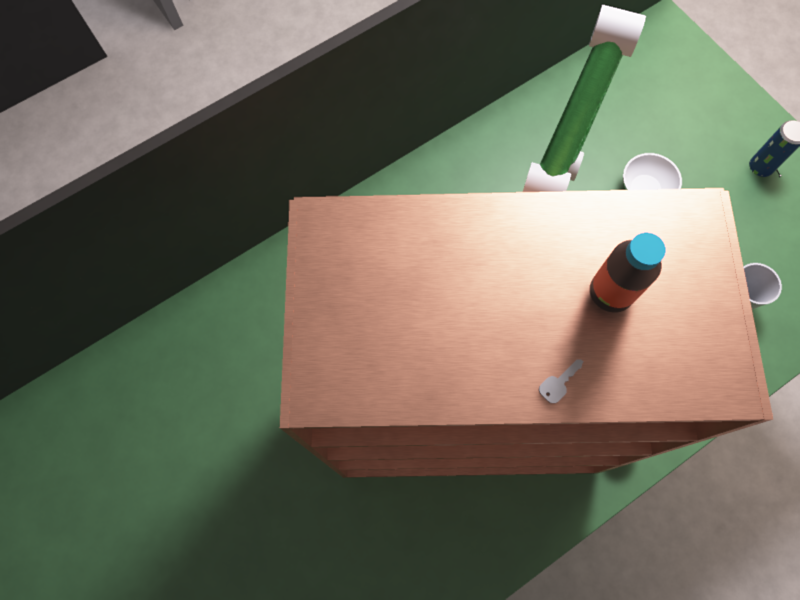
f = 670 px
Q: Along the viewing direction, how far away is the bowl @ (651, 173)? Round it.
A: 1.4 m
Q: Compute the depth of the bottle @ (628, 272) in camera coordinates. Round it.
A: 0.6 m
Q: What's the z-distance of the key @ (558, 383) from the camera? Round it.
A: 0.6 m
Q: What's the camera depth reading for point (651, 185)? Round it.
A: 1.4 m
